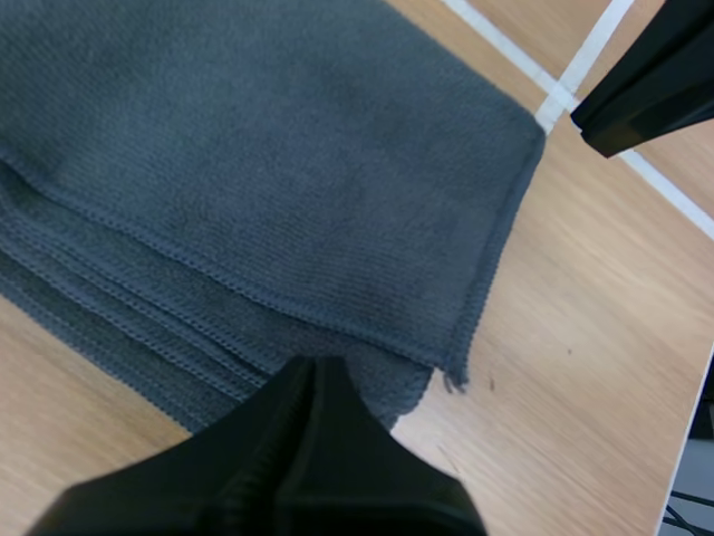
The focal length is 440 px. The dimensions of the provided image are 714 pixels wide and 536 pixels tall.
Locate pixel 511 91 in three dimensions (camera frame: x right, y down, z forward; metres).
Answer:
(0.082, -0.097, 0.240)

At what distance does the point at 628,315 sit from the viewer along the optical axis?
0.736 ft

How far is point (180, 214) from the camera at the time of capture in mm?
153

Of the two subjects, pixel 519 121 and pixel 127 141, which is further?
pixel 519 121

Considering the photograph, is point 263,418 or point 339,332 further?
point 339,332

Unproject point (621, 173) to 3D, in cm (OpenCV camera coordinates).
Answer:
(15.0, -5.3, 25.0)

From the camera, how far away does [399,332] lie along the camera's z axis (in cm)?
15.9

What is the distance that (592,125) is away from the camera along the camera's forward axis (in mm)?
148

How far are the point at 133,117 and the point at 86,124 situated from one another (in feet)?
0.050

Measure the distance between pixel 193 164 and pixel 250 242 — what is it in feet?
0.119

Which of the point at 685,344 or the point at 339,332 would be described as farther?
the point at 685,344

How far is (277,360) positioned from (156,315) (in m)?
0.043

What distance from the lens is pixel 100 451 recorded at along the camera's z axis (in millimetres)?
143

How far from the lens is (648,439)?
0.209 m

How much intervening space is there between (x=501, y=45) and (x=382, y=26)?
0.086m

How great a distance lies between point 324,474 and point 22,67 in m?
0.173

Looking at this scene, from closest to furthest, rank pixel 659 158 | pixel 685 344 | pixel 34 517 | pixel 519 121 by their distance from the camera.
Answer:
pixel 34 517, pixel 519 121, pixel 685 344, pixel 659 158

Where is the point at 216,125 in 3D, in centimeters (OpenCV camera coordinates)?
(-5.7, -5.4, 16.6)

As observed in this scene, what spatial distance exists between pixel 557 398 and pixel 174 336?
6.55 inches

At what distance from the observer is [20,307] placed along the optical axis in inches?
5.57

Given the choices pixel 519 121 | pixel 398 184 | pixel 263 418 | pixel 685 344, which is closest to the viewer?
pixel 263 418

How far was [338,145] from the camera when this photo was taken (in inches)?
7.06

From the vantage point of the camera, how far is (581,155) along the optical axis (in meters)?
0.243
